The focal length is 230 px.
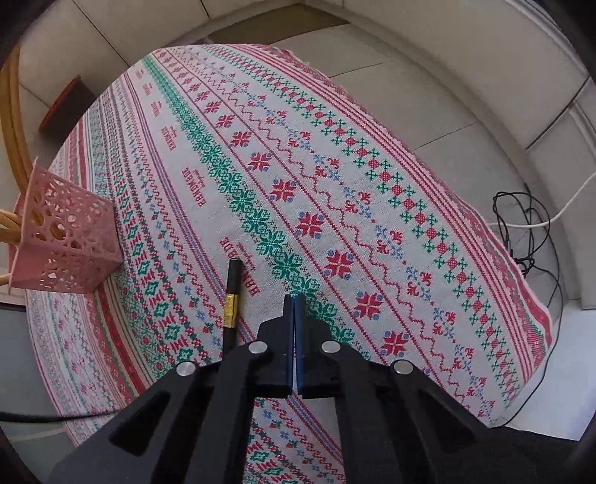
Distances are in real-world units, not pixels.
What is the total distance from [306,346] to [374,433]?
0.047m

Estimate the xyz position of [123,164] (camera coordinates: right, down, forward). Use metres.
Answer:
(-0.176, -0.085, 0.178)

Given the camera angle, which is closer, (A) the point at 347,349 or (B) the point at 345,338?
(A) the point at 347,349

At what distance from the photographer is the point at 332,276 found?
0.126 meters

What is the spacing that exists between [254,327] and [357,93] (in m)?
0.560

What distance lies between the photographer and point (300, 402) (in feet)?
0.375

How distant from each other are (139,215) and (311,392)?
0.180 meters

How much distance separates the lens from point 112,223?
158mm

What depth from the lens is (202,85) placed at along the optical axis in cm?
18.3

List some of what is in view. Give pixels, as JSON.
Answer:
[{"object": "gold band", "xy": [233, 298]}]

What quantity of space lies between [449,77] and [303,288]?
0.685m

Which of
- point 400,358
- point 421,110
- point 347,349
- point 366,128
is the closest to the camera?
point 347,349

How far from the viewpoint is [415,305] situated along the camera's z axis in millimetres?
114

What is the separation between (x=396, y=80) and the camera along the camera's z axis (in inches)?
17.74

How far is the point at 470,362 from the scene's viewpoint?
0.099 metres

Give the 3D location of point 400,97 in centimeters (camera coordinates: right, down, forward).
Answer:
(26.3, -36.9, 43.7)

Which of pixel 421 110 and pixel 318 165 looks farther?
pixel 421 110

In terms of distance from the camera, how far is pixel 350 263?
0.125 m
